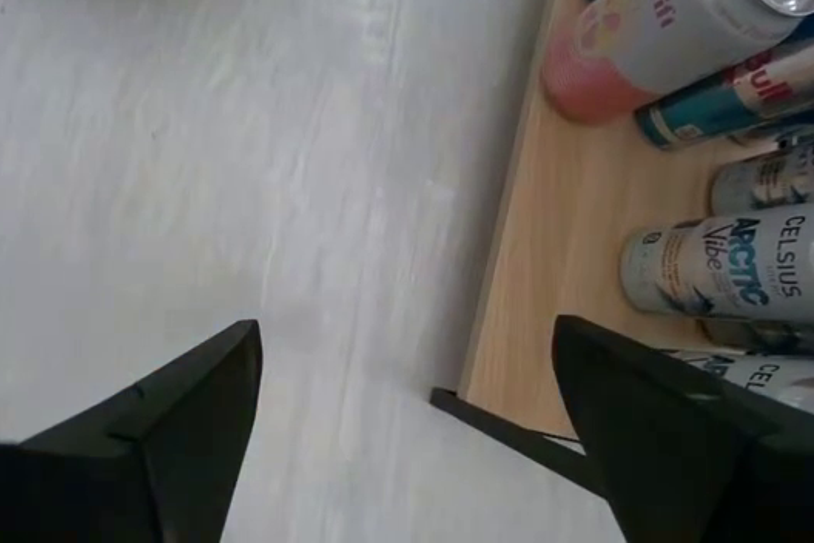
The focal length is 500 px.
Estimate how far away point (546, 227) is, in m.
0.310
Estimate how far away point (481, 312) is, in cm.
30.0
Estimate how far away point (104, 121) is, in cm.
29.4
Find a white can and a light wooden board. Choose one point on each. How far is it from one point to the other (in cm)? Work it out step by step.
White can: at (756, 266), depth: about 23.1 cm
Light wooden board: at (595, 187), depth: about 32.0 cm
Gap in the image plane: about 6.0 cm
Depth gap = 32.0 - 23.1 = 8.9 cm
Distance = sqrt(gap in the image plane^2 + depth gap^2) = sqrt(6.0^2 + 8.9^2) = 10.7 cm
